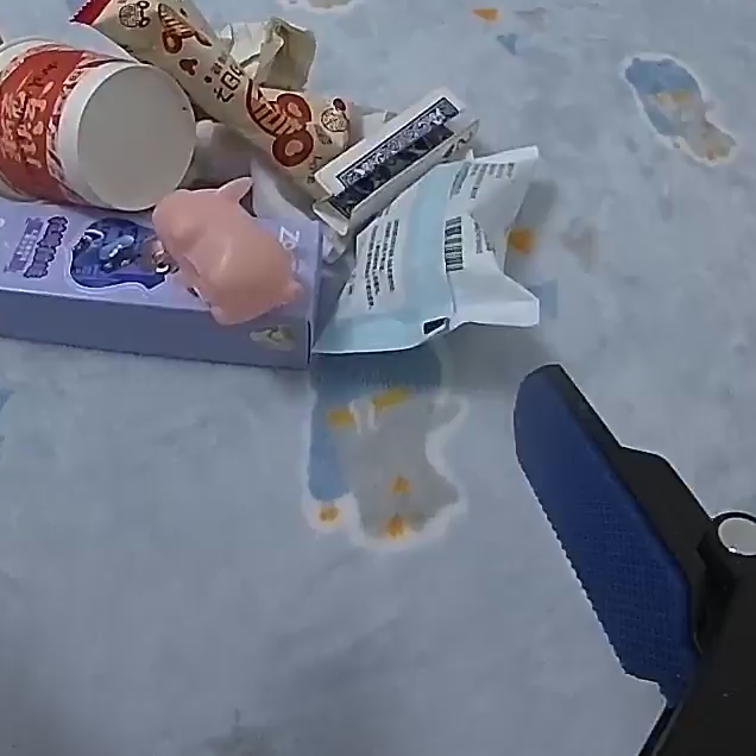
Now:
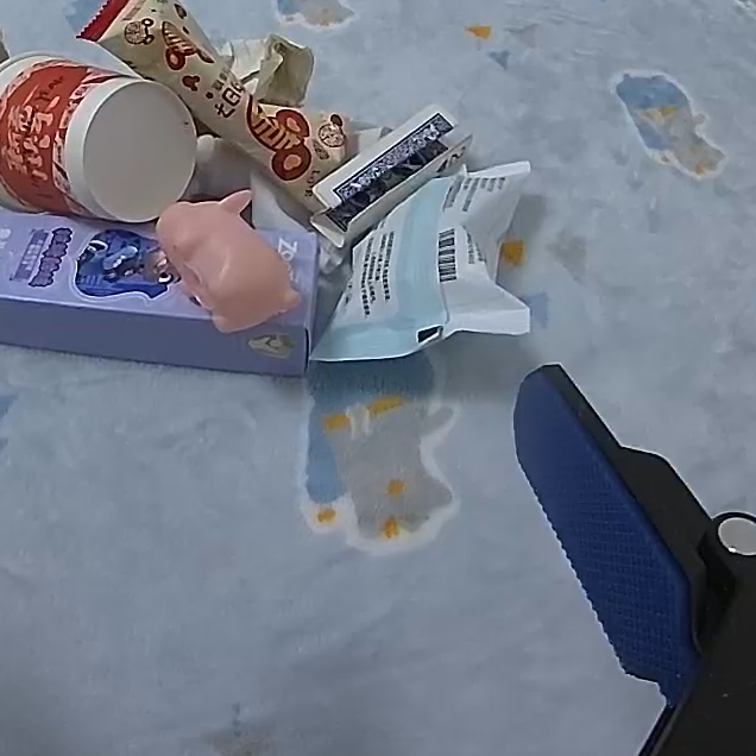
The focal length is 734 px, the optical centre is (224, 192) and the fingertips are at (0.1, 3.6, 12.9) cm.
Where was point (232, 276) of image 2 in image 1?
[231, 266]
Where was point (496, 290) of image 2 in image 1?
[504, 281]
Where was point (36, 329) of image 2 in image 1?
[32, 322]
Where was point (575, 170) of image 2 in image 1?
[586, 157]
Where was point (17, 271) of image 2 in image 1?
[11, 262]
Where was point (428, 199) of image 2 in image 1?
[434, 185]
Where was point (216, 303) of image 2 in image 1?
[215, 294]
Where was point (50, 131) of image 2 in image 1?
[44, 117]
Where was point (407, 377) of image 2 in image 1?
[413, 370]
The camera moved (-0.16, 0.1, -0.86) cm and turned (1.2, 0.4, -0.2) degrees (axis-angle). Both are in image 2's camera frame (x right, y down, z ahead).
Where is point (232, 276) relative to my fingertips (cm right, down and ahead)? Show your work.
Match in image 1: (231, 266)
Lens distortion: small
Corrected for the turn = (231, 266) rotated by (-1.2, -0.4, 0.2) degrees = (226, 282)
Shift in x = 226 − 232 = -6 px, too small to triangulate
Estimated depth ≈ 22.4 cm
Right of the camera = (x − centre x) × depth ÷ focal length = (232 − 224) × 22.4 ÷ 734 = 0.2 cm
Down from the camera = (y − centre y) × depth ÷ focal length = (276 − 192) × 22.4 ÷ 734 = 2.6 cm
Offset = (right, down, depth) − fingertips = (0.2, 2.6, 22.4) − (0.1, 3.6, 12.9) = (0.1, -1.0, 9.5) cm
Between the fingers? no
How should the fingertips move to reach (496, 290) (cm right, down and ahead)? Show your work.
Match in image 1: (504, 281)
Lens distortion: too large to triangulate
Estimated depth ≈ 22.8 cm
Right of the camera ≈ 9.0 cm
Down from the camera ≈ 3.2 cm
Offset = (right, down, depth) − fingertips = (9.0, 3.2, 22.8) − (0.1, 3.6, 12.9) = (8.9, -0.4, 9.9) cm
Between the fingers? no
